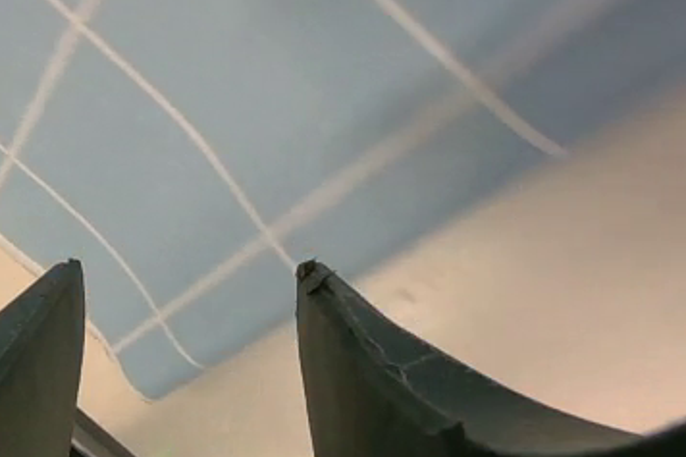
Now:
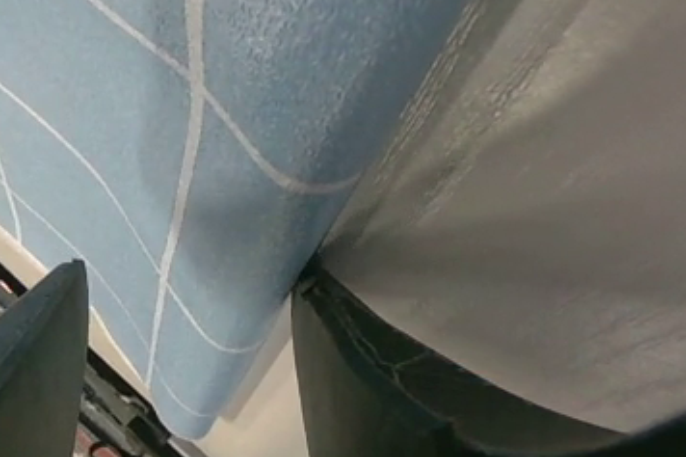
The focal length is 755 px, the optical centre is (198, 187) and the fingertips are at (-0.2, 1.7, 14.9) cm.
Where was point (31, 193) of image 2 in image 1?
[48, 159]
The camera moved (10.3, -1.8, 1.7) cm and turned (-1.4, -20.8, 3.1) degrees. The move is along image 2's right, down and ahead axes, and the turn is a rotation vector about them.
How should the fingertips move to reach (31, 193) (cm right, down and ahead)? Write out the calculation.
Same point in image 1: (48, 159)
Lens distortion: small
With the camera's turn undone = (48, 159) rotated by (1.4, 20.8, -3.1) degrees = (323, 141)
Disparity in x = 323 − 31 = 292 px
Pixels from centre = 323 − 198 = 125 px
Depth = (focal length × move right − pixels from centre × move ahead) / disparity = (755 × 10.3 − 125 × 1.7) / 292 = (7776.5 − 212.5) / 292 = 7564 / 292 = 25.9 cm
Right of the camera = (x − centre x) × depth / focal length = (31 − 198) × 25.9 / 755 = -5.7 cm
Down from the camera = (y − centre y) × depth / focal length = (193 − 187) × 25.9 / 755 = 0.2 cm
From the fingertips = (right, down, depth) − fingertips = (-5.7, 0.2, 25.9) − (-0.2, 1.7, 14.9) = (-5.5, -1.5, 11.0) cm
Would the fingertips close on that exact spot? no
